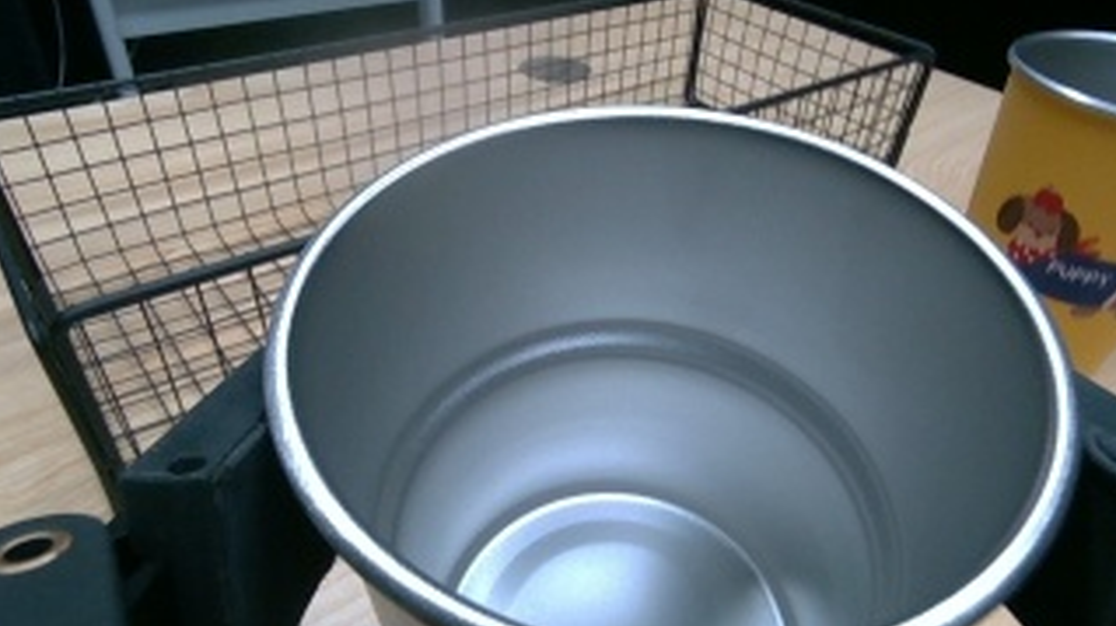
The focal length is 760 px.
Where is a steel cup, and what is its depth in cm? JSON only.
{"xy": [669, 431], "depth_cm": 12.1}
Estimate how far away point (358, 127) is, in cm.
42.8
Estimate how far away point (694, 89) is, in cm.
48.4
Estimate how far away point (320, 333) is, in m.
0.075
